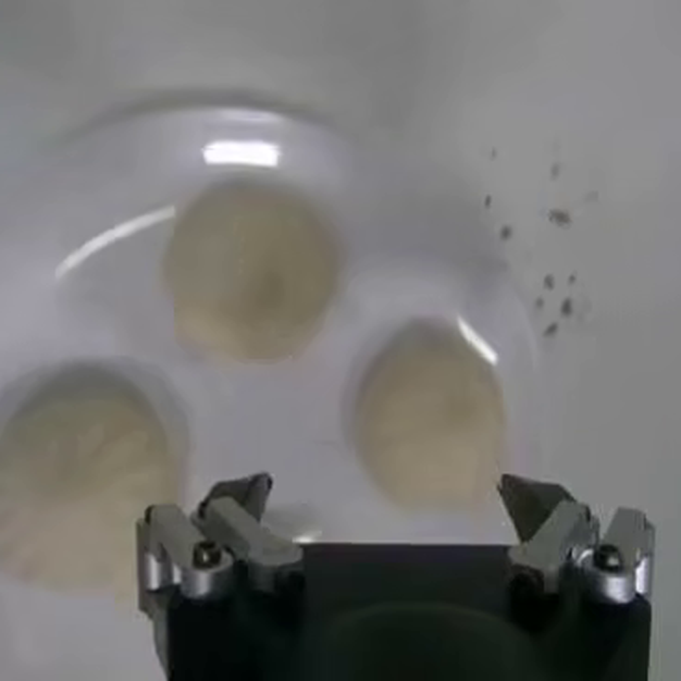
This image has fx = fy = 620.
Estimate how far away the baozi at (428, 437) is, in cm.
33.5
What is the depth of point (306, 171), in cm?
30.8
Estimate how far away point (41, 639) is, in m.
0.27
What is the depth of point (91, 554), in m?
0.23
